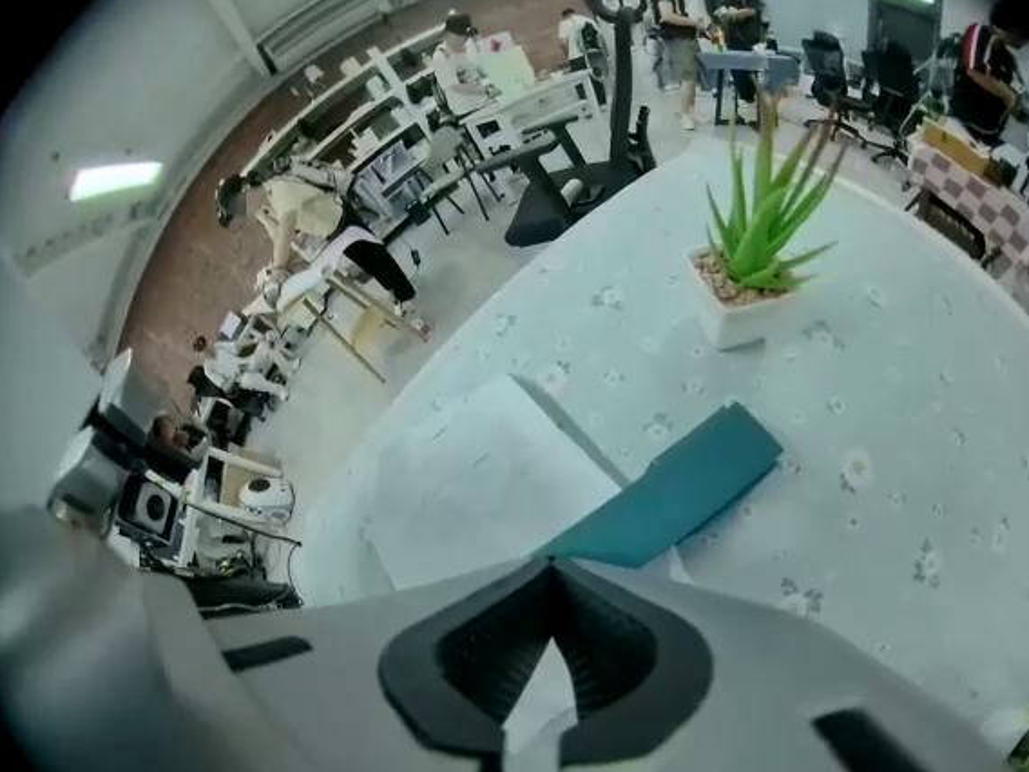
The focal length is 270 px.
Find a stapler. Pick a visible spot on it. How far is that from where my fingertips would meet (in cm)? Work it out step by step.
Where the fingertips would meet: at (535, 552), depth ≈ 10.7 cm
Stapler: at (674, 492), depth ≈ 9.3 cm
Ahead = object depth - fingertip depth = 9.3 - 10.7 = -1.4 cm
Right of the fingertips ≈ 5.2 cm
Down from the fingertips ≈ -2.8 cm
Straight-line distance = sqrt(ahead^2 + right^2 + down^2) = sqrt((-1.4)^2 + 5.2^2 + (-2.8)^2) = 6.1 cm
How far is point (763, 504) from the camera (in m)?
0.116
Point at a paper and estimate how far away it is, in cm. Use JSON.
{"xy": [477, 482], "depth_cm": 18.1}
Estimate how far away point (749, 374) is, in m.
0.139
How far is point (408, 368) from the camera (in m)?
1.588
